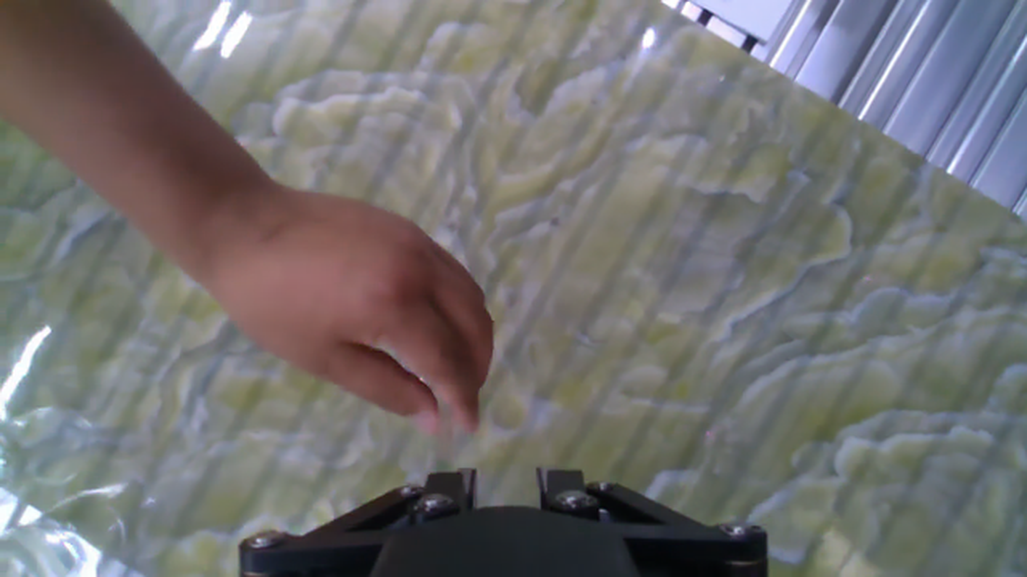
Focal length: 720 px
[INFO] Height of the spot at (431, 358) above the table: 254 millimetres
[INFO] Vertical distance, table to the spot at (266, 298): 268 millimetres
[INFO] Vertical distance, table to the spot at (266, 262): 268 millimetres
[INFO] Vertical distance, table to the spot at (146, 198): 276 millimetres
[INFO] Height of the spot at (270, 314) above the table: 266 millimetres
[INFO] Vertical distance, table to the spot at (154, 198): 276 millimetres
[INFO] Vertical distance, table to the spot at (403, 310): 264 millimetres
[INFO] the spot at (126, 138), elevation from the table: 286 millimetres
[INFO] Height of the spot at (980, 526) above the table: 0 millimetres
